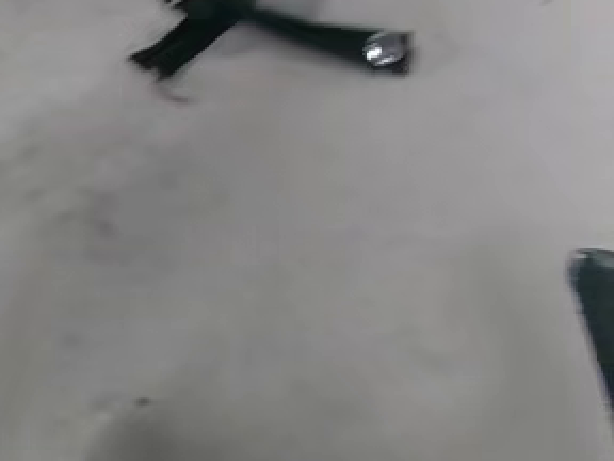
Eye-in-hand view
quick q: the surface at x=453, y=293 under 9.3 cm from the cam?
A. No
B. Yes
A

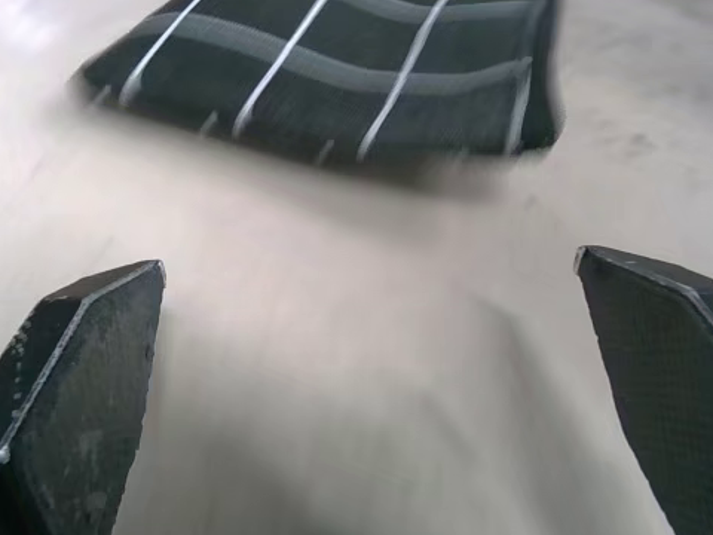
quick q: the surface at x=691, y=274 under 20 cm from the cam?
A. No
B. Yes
B

